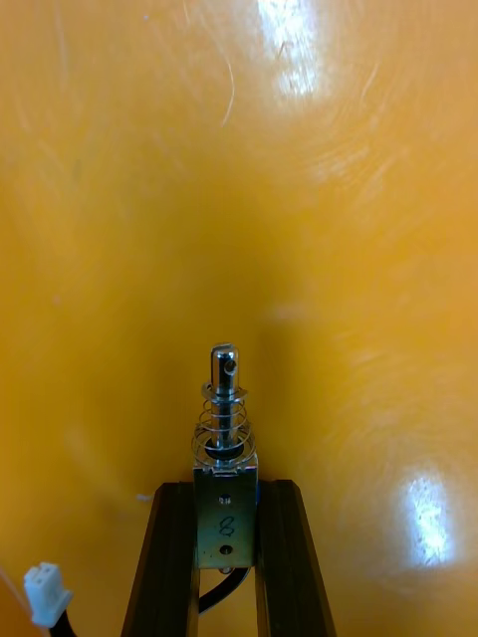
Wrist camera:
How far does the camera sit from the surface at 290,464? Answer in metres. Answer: 0.099 metres.
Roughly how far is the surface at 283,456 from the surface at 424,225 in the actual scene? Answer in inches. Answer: 2.5 inches.
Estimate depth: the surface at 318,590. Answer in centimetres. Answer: 6.9 centimetres.
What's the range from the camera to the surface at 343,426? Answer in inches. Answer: 3.8 inches.
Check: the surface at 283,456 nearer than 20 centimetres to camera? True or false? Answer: True.
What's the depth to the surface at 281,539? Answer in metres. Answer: 0.080 metres.
